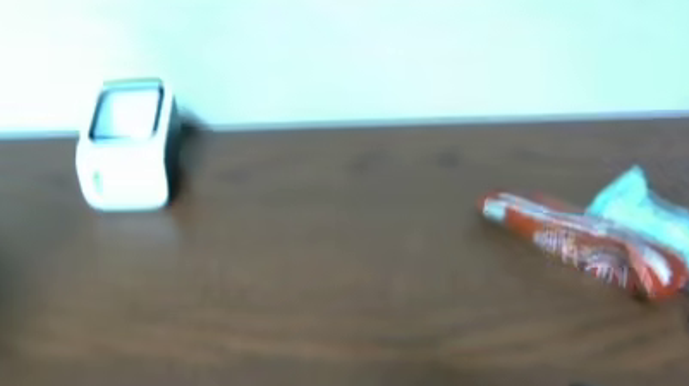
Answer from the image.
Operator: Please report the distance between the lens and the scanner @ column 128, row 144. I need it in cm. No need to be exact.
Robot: Roughly 52 cm from the viewpoint.
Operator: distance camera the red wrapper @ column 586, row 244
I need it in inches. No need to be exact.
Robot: I'd estimate 17 in.
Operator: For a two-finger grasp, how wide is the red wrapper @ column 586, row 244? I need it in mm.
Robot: Close to 40 mm.
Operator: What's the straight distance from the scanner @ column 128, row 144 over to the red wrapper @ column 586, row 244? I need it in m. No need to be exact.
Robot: About 0.40 m apart.
